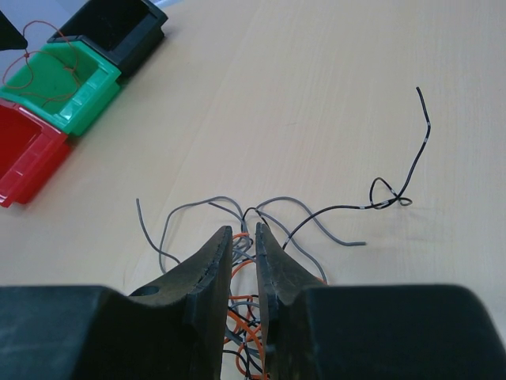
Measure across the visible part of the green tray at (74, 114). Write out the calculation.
Physical span ≈ 12.2 cm
Edges: (39, 116), (91, 48)
Span in the image = √((91 - 39)² + (116 - 48)²) = 86 px
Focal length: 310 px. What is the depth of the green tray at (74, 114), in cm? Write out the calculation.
Distance = focal length × physical span / span in the image = 310 × 12.2 / 86 = 44.0 cm
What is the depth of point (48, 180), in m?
0.433
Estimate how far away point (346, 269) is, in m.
0.200
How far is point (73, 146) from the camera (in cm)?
45.4
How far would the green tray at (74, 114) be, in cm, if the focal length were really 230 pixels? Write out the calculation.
Distance = focal length × physical span / span in the image = 230 × 12.2 / 86 = 32.6 cm
